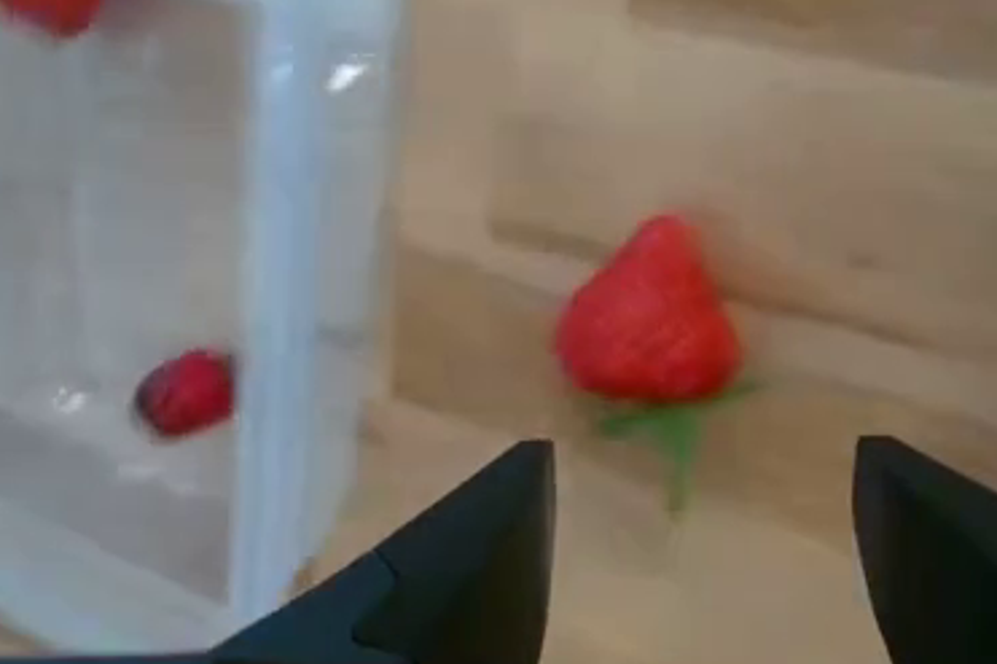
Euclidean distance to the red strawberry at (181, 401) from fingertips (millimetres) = 147
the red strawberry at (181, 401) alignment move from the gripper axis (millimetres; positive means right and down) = (-114, 31)
